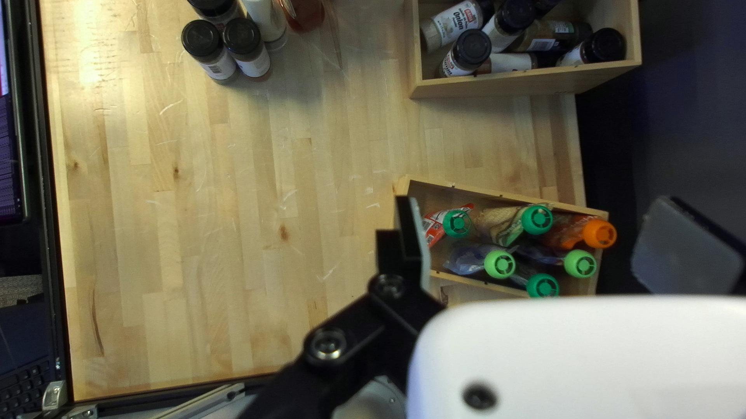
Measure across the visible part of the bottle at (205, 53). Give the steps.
Actual size ≈ 3.8 cm
Opposite edges: (195, 59), (223, 44)
Apparent size = √((223 - 195)² + (59 - 44)²) = 32 px
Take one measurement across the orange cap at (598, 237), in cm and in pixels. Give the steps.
Actual size ≈ 3.1 cm
Opposite edges: (595, 247), (604, 221)
Apparent size = √((604 - 595)² + (247 - 221)²) = 28 px
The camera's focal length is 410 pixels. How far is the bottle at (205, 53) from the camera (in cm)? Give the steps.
Distance from the camera = focal length × actual size / apparent size = 410 × 3.8 / 32 = 48.7 cm
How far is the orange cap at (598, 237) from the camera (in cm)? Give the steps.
Distance from the camera = focal length × actual size / apparent size = 410 × 3.1 / 28 = 45.4 cm
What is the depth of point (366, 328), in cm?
10.8
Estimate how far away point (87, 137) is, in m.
0.569
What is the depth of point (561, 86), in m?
0.585
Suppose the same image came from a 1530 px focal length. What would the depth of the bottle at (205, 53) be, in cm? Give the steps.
Distance from the camera = focal length × actual size / apparent size = 1530 × 3.8 / 32 = 181.7 cm
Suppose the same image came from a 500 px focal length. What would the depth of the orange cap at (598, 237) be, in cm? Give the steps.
Distance from the camera = focal length × actual size / apparent size = 500 × 3.1 / 28 = 55.4 cm
